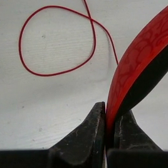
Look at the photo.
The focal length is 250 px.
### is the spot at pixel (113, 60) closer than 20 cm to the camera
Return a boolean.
false

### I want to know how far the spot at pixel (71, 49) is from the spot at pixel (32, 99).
10.5 cm

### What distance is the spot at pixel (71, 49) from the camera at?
42.7 cm

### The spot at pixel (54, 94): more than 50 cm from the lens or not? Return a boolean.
false

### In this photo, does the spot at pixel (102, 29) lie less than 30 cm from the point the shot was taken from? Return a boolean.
false

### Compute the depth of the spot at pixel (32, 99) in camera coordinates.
40.9 cm

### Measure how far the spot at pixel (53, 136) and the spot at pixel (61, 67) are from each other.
11.4 cm

